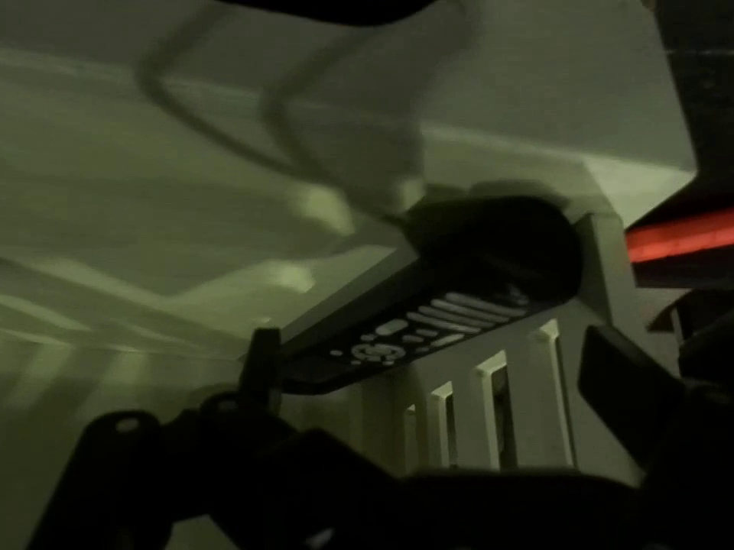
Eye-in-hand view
> What is the depth value of the black remote at (423, 328)? (Unit: centimeters)
Approx. 23.3 cm
> From the black remote at (423, 328), how far is point (688, 347)? (Unit: centimeters)
Approx. 129.8 cm
> Depth estimate for point (527, 305), please. (Unit: centimeters)
Approx. 20.8 cm
